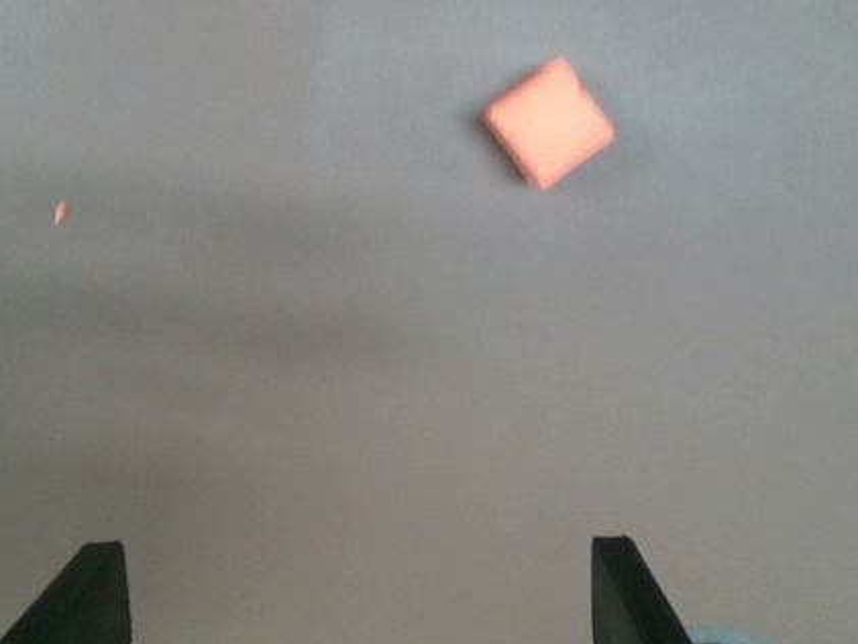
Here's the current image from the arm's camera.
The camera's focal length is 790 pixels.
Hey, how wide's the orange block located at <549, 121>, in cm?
7.1
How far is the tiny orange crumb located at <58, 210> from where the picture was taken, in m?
0.605
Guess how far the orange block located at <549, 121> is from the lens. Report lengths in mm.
535
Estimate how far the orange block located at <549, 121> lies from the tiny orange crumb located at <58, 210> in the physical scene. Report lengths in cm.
37.7
